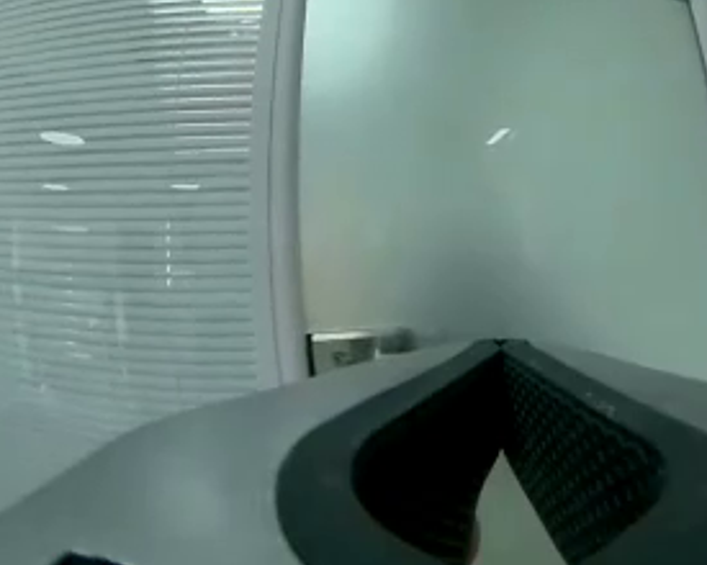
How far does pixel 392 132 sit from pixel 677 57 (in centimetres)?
62.6

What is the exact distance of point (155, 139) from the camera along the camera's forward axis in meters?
0.612

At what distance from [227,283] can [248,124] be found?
245 mm

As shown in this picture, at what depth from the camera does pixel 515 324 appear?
0.615 m

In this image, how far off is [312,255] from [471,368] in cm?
53.6

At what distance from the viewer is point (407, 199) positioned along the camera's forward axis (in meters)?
0.603

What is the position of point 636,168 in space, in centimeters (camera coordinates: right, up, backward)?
(50.2, 18.4, -55.1)

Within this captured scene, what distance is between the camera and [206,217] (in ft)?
2.034

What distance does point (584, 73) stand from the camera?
21.10 inches

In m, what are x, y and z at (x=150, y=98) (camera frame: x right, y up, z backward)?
(-0.354, 0.275, -0.603)

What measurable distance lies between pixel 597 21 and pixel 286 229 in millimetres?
688

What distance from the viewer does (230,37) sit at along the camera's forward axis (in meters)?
0.577

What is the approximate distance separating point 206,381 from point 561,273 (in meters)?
0.597

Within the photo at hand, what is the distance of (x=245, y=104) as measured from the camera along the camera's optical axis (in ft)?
1.936

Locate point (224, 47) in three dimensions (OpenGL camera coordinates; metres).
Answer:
(-0.236, 0.365, -0.581)

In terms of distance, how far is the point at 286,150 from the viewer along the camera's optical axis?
1.937ft

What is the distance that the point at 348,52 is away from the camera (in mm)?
577

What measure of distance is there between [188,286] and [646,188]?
799 mm
